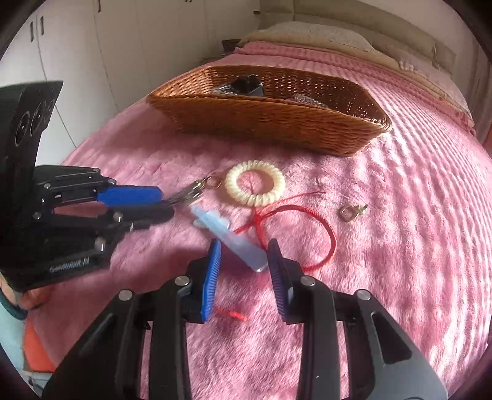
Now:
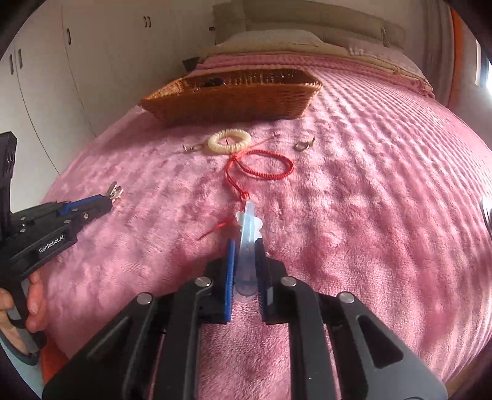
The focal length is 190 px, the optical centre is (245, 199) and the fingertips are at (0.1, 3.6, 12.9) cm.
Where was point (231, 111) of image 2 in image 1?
[265, 131]
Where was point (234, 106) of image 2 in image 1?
[271, 127]
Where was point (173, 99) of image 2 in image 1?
[189, 103]
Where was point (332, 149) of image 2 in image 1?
[383, 224]
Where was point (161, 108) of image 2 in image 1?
[175, 110]
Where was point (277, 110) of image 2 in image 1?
[325, 142]
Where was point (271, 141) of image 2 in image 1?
[310, 195]
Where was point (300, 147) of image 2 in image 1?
[347, 213]
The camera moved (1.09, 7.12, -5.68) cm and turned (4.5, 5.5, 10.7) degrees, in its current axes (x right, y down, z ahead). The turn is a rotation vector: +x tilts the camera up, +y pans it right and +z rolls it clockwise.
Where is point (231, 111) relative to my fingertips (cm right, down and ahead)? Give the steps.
In image 1: (265, 131)
Lens distortion: too large to triangulate
Depth ≈ 25.8 cm
Right of the camera ≈ -2.1 cm
Down from the camera ≈ -13.0 cm
From the fingertips = (right, down, depth) - fingertips = (-2.1, -13.0, 25.8) - (0.1, 3.6, 12.9) = (-2.2, -16.6, 12.9) cm
Between the fingers? no
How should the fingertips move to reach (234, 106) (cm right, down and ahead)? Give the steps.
In image 1: (271, 127)
Lens distortion: too large to triangulate
Depth ≈ 24.7 cm
Right of the camera ≈ -1.5 cm
Down from the camera ≈ -13.4 cm
From the fingertips = (right, down, depth) - fingertips = (-1.5, -13.4, 24.7) - (0.1, 3.6, 12.9) = (-1.6, -17.0, 11.8) cm
Between the fingers? no
